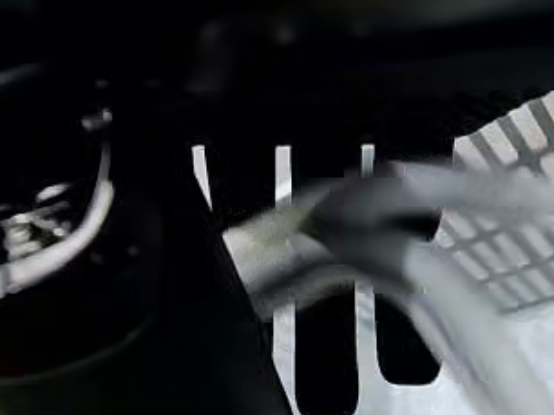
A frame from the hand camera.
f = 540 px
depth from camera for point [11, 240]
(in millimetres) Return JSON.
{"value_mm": 61}

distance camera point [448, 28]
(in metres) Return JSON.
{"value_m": 0.058}

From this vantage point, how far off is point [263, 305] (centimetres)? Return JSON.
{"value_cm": 10.4}

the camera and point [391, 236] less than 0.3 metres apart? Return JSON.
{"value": true}

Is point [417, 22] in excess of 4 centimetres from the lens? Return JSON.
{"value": true}

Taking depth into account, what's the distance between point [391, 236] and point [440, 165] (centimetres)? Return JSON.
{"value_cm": 1.7}

